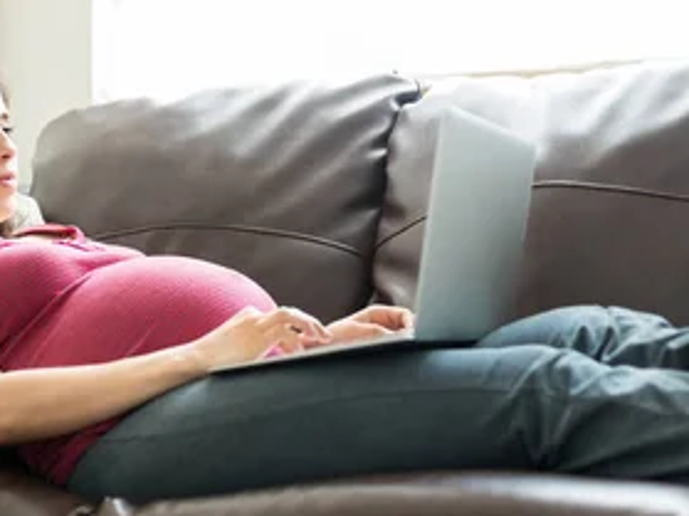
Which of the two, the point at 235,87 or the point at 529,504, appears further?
the point at 235,87

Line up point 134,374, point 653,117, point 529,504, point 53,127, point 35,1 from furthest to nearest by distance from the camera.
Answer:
1. point 35,1
2. point 53,127
3. point 653,117
4. point 134,374
5. point 529,504

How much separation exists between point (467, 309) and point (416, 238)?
54 cm

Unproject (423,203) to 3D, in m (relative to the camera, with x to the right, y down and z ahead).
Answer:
(0.11, -0.07, 2.16)

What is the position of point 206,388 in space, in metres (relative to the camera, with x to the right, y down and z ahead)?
(-0.14, 0.13, 1.62)

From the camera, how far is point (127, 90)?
3057 millimetres

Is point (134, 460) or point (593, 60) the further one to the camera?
point (593, 60)

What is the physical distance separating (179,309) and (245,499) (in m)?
0.36

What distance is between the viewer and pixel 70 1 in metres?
3.03

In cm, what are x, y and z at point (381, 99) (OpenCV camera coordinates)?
(5, -23, 232)

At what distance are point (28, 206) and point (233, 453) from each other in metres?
0.82

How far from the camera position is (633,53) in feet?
8.60

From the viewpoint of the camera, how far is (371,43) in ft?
9.34

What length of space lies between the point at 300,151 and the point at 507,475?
0.94m

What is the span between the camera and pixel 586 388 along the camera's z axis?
4.80 feet

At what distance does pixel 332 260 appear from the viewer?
7.20 feet

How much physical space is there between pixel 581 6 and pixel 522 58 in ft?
0.42

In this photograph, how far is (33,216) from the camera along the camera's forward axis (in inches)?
88.5

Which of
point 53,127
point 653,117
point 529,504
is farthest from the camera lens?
point 53,127

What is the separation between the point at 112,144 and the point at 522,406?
1.08 meters

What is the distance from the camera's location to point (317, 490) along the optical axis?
1.48m

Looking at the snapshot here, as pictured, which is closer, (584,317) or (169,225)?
(584,317)

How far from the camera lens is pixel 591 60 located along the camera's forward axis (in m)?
2.65
